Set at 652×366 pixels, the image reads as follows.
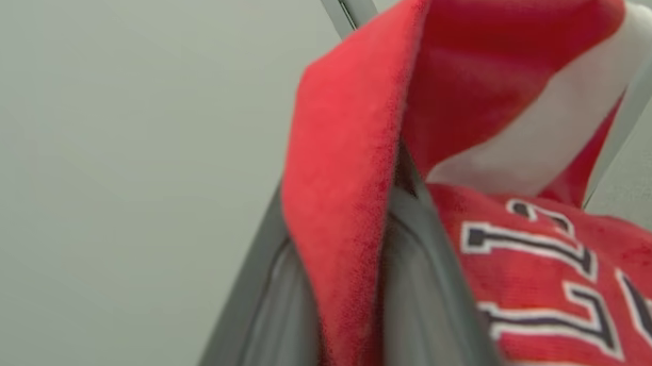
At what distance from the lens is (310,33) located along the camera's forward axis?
2.248ft

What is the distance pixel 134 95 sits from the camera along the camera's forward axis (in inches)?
21.94

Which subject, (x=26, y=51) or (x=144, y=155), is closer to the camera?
(x=26, y=51)

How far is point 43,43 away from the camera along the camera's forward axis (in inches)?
19.61

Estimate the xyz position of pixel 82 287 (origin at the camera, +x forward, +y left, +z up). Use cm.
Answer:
(54.4, 24.2, -10.3)

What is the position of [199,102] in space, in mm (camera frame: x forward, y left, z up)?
(601, 146, 94)

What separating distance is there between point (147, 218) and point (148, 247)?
0.031 metres

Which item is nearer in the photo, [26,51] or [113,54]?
[26,51]

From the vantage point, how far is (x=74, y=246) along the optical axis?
53.5 centimetres

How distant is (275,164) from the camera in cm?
66.6

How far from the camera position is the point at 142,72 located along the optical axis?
55.9cm

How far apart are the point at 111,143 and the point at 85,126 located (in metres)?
0.031

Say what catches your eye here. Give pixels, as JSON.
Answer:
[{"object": "jersey", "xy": [610, 340]}]

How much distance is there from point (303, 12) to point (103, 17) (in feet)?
0.849

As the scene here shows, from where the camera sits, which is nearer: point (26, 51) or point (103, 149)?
point (26, 51)

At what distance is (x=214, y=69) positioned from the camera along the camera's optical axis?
1.999 ft

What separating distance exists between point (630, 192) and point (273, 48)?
0.480 metres

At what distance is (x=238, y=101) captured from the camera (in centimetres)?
63.1
